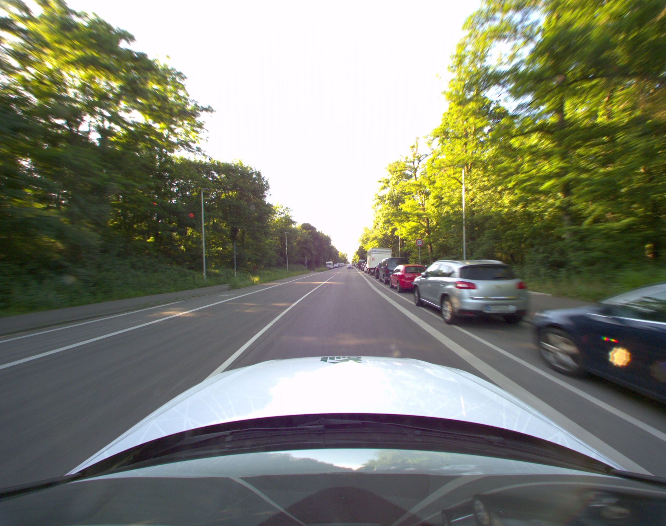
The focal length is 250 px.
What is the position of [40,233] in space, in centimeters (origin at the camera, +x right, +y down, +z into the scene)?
(-1205, -113, 1011)

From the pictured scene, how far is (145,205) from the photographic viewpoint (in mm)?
18797

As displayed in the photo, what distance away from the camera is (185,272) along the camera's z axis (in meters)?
20.2

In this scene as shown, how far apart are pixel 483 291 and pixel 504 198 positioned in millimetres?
13858

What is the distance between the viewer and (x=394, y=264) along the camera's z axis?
1793cm

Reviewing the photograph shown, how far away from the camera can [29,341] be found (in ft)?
19.6

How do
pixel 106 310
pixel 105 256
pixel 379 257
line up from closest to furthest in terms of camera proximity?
pixel 106 310 < pixel 105 256 < pixel 379 257

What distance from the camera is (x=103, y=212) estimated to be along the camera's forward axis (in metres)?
13.0

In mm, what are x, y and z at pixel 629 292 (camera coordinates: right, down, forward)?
(3241, 335, 2770)

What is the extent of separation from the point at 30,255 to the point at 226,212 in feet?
61.3

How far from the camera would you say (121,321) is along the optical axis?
26.1 feet

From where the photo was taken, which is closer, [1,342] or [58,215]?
[1,342]

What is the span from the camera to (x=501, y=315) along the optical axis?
6178 mm

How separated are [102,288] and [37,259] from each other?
2792mm

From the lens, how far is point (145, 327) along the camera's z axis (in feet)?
22.4

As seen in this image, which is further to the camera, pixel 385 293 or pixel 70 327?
pixel 385 293

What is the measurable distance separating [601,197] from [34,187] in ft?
80.9

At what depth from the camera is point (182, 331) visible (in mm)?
6158

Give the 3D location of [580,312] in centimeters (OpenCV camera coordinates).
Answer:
(308, 63, 317)

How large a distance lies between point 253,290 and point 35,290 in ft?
30.7

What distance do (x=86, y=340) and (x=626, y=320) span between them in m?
9.44

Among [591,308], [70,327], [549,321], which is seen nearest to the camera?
[591,308]

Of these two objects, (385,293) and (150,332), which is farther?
(385,293)
